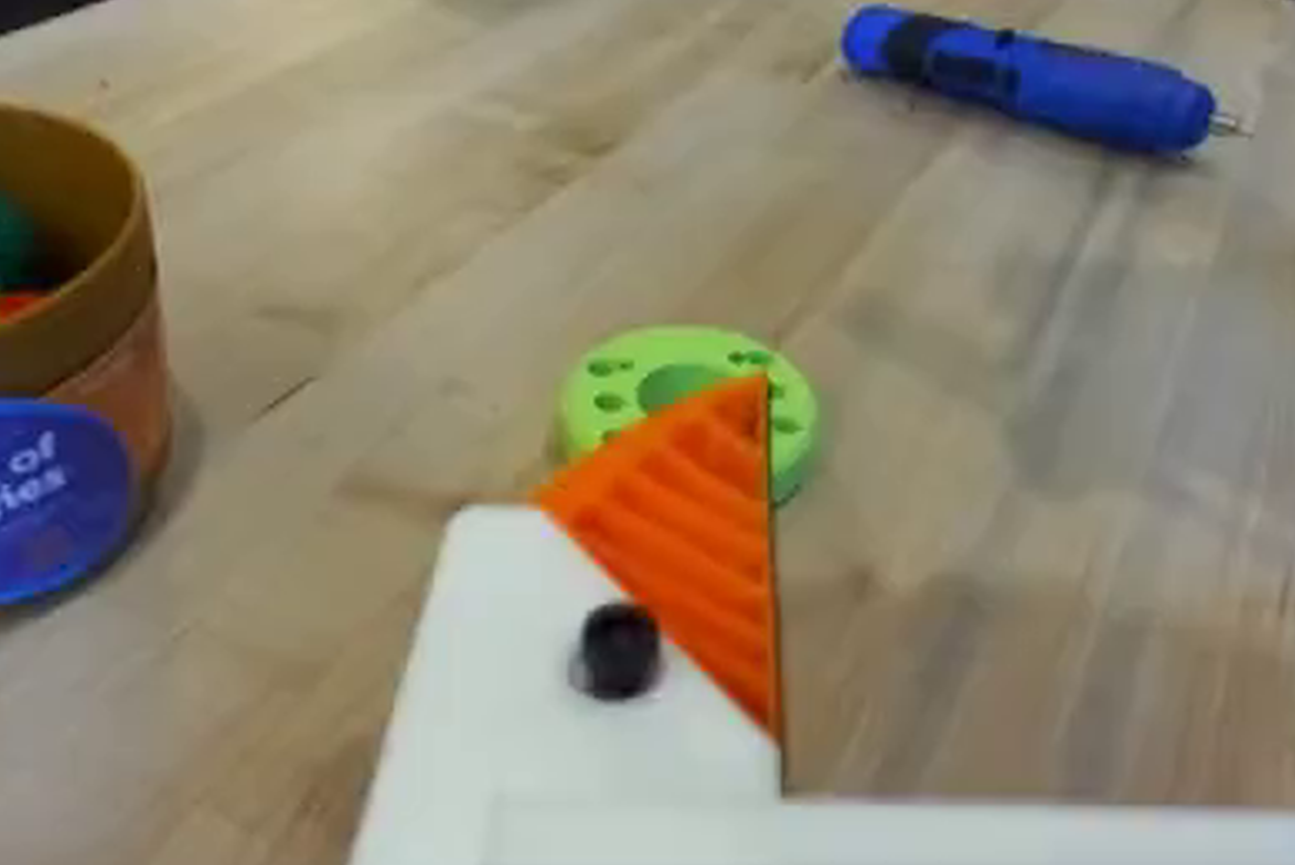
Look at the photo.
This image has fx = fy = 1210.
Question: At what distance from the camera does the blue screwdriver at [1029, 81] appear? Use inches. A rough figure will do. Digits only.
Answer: 26

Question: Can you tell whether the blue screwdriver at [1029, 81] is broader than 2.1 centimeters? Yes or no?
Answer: Yes.

